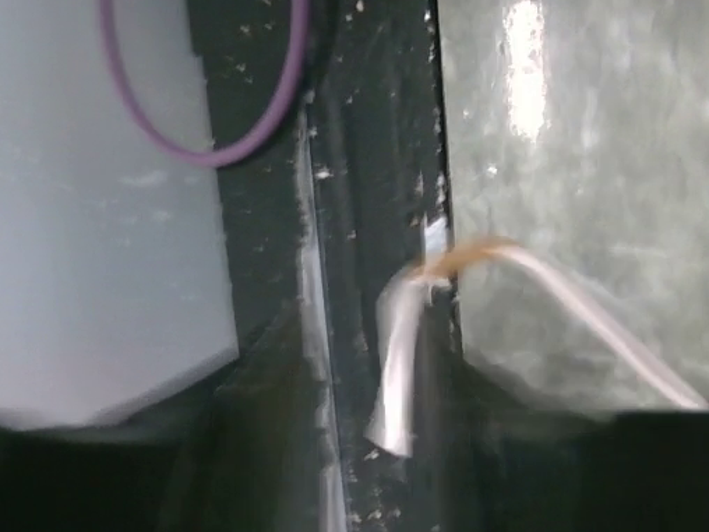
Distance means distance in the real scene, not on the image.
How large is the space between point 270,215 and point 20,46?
212mm

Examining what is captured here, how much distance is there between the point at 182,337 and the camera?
30.8cm

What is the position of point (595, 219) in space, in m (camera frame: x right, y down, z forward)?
(0.088, -0.017, 0.195)

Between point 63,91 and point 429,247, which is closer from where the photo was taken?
point 429,247

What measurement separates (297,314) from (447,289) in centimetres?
7.5

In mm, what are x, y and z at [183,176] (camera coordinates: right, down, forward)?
(-89, -47, 287)

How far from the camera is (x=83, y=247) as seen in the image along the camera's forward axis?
33.9 cm

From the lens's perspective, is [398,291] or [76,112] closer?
[398,291]

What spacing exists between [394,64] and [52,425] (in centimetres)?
34.0

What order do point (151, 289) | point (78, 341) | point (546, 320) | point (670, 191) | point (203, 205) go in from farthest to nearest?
point (78, 341) > point (151, 289) > point (203, 205) > point (546, 320) > point (670, 191)

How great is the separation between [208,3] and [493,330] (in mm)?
201

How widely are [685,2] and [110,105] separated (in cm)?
27.9

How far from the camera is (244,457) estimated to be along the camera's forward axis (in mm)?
91

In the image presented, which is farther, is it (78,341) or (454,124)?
(78,341)

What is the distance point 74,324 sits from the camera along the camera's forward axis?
35.6 centimetres

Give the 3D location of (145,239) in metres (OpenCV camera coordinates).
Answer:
(-0.116, -0.015, 0.309)

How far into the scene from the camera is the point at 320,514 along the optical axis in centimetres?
27.9

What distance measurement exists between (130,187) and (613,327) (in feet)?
0.84

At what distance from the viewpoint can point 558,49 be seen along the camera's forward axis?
0.628 feet

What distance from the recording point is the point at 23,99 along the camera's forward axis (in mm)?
345

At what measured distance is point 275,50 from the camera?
0.803 ft

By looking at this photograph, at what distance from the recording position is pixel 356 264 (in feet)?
0.81

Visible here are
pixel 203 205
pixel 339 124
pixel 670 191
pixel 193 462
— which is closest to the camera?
pixel 193 462
